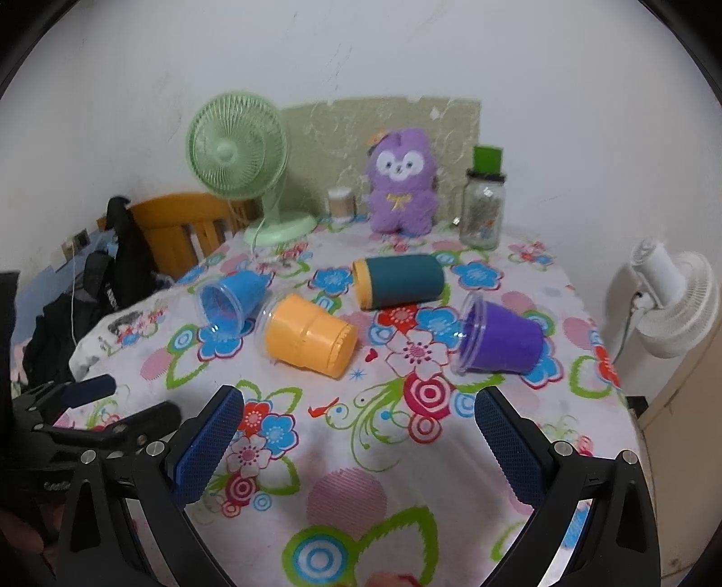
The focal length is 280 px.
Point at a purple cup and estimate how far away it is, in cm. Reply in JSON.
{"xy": [500, 341], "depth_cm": 21.4}
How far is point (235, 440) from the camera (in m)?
0.210
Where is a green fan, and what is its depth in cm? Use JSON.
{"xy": [237, 135], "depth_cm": 37.7}
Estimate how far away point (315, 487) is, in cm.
17.7
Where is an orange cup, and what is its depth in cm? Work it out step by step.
Pixel: (297, 331)
Opposite edges: (294, 365), (317, 305)
Apparent size = √((317 - 294)² + (365 - 305)²) = 64 px
True size ≈ 6.0 cm
Distance = focal length × true size / apparent size = 280 × 6.0 / 64 = 26.2 cm
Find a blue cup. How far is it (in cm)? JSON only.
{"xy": [234, 302], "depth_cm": 28.8}
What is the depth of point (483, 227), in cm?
43.3
